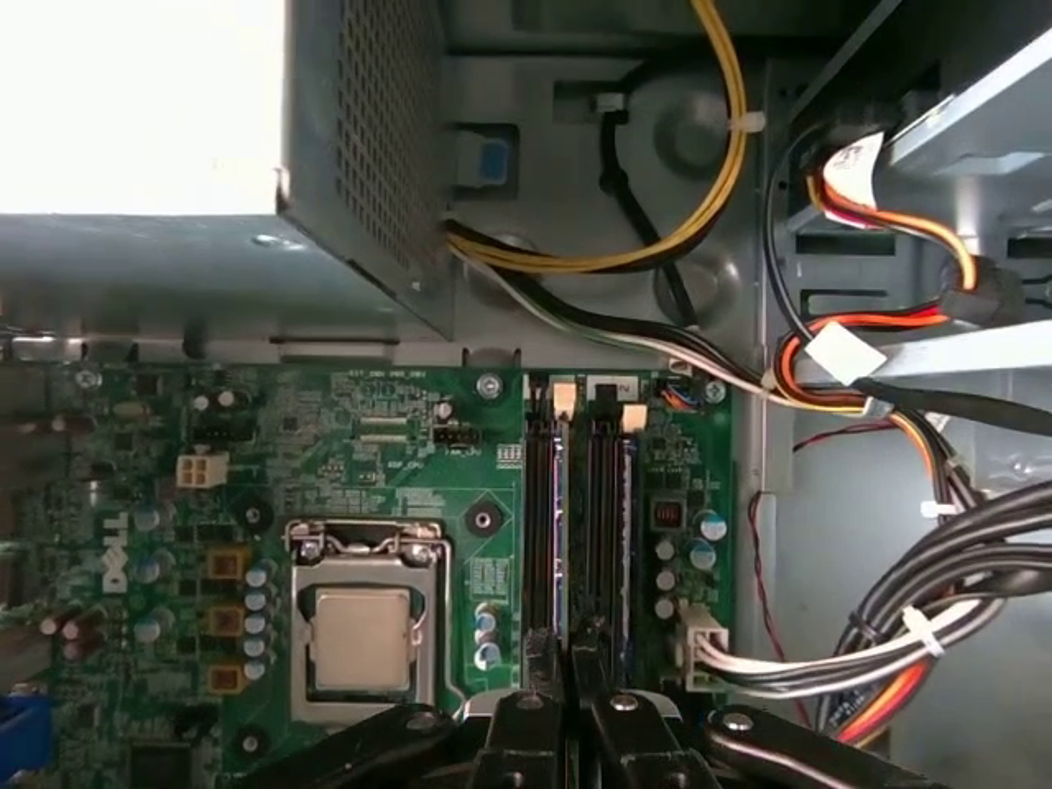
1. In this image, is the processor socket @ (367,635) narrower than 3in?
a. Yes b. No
a
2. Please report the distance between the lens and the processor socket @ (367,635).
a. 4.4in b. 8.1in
b
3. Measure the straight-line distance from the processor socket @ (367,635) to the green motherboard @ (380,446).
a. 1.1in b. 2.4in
b
